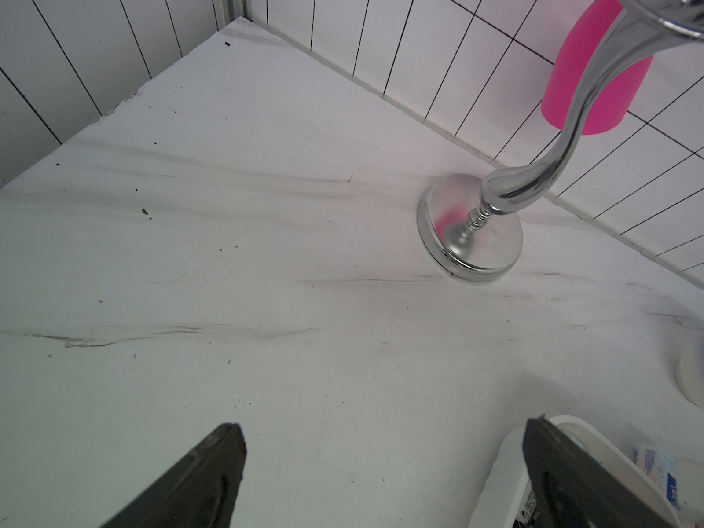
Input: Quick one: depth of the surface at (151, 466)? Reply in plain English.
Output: The surface at (151, 466) is at a depth of 23.1 cm.
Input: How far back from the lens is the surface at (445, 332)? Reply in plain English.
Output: Relative to the camera, the surface at (445, 332) sits at a depth of 32.5 cm.
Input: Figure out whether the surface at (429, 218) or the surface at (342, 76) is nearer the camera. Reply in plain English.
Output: The nearer to the camera, of the surface at (342, 76) and the surface at (429, 218), is the surface at (429, 218).
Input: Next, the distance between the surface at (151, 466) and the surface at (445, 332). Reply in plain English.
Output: Measured in 3D, the distance from the surface at (151, 466) to the surface at (445, 332) is 27.9 cm.
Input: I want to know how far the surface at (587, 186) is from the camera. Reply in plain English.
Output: Relative to the camera, the surface at (587, 186) sits at a depth of 44.3 cm.
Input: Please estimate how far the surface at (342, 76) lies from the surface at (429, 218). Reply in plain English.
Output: The surface at (342, 76) and the surface at (429, 218) sit about 26.0 cm from each other.
